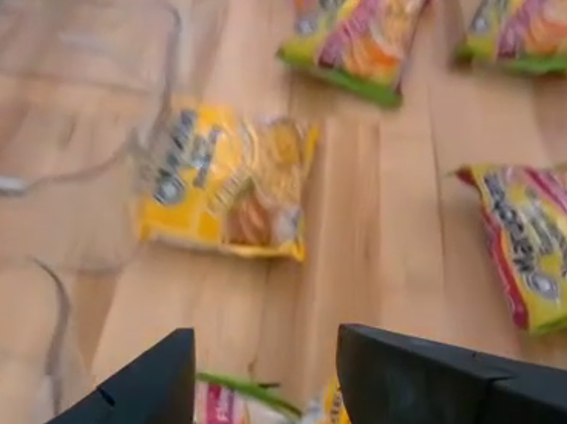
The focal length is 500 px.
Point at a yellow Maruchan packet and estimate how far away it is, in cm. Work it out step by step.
Location: (222, 204)
Edge pixels: (159, 169), (302, 193)
Apparent span = √((302 − 159)² + (193 − 169)²) = 145 px
Actual span ≈ 9.9 cm
Distance from the camera = focal length × actual span / apparent span = 500 × 9.9 / 145 = 34.1 cm
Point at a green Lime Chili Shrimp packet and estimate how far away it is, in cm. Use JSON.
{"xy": [546, 26], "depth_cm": 46.6}
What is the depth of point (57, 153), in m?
0.40
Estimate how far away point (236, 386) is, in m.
0.28
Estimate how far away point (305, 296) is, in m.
0.33
